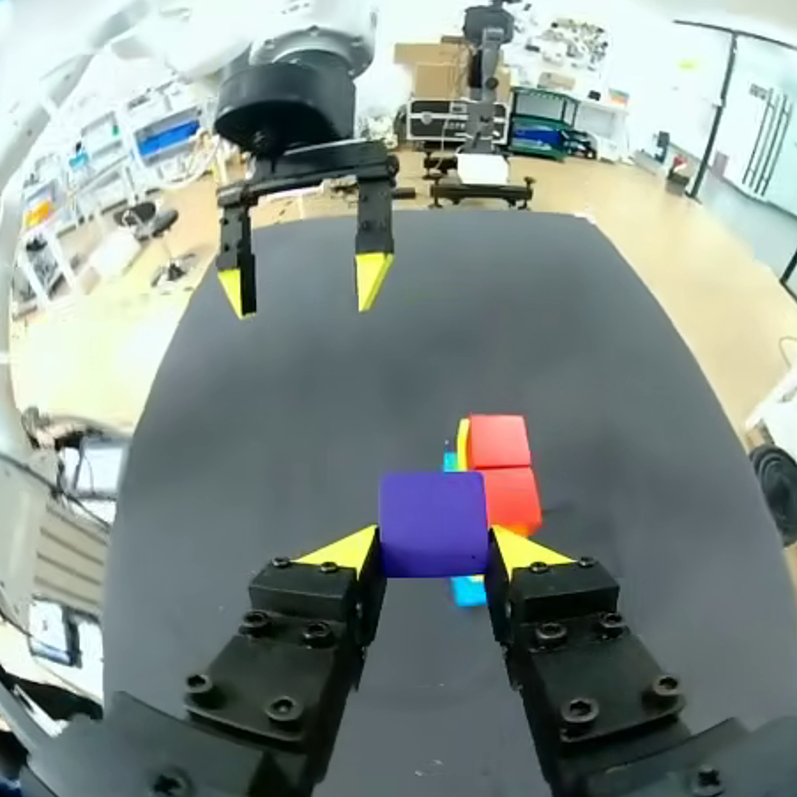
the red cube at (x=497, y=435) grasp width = 3.1 cm
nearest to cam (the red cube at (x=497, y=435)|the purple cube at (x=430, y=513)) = the purple cube
